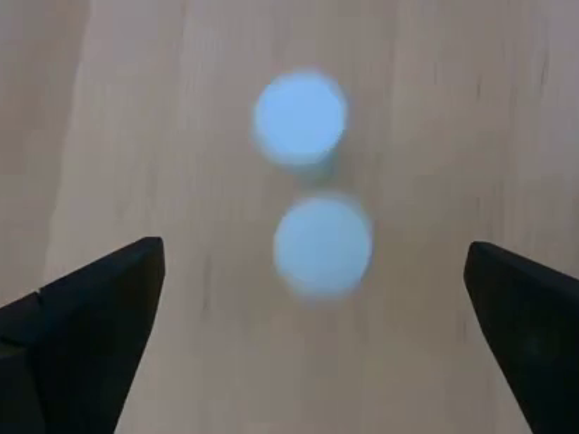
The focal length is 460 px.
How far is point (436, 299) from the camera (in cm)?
17.8
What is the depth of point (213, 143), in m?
0.197
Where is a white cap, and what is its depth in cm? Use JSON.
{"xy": [321, 238], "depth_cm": 12.4}
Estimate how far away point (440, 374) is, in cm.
17.5
